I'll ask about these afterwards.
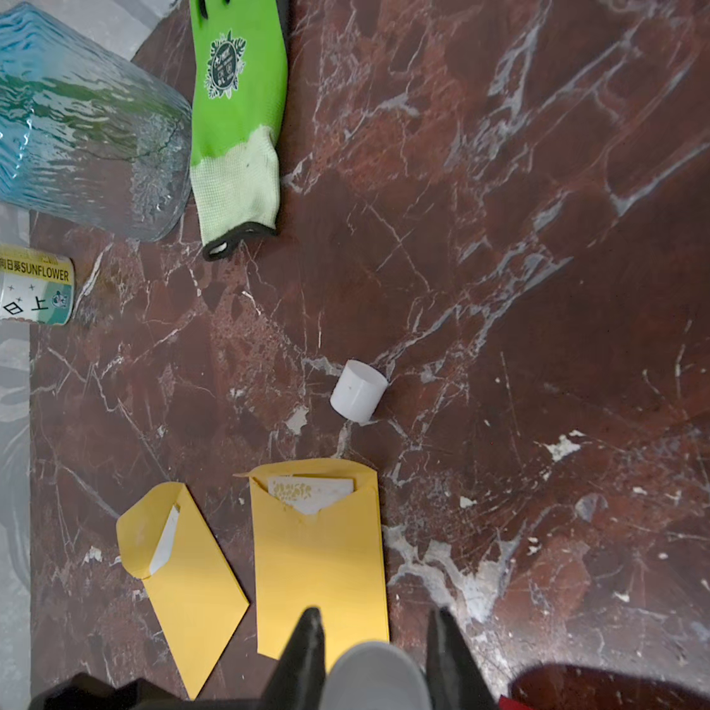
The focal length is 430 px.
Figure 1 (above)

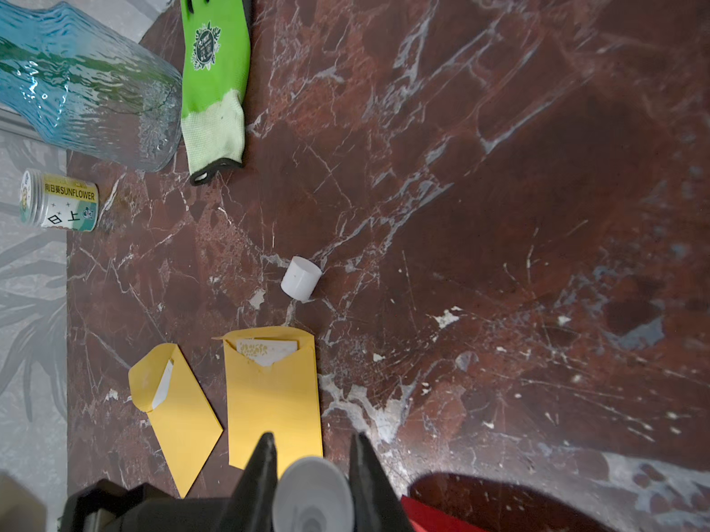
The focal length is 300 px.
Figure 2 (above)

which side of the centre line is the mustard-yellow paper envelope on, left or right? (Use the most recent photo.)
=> left
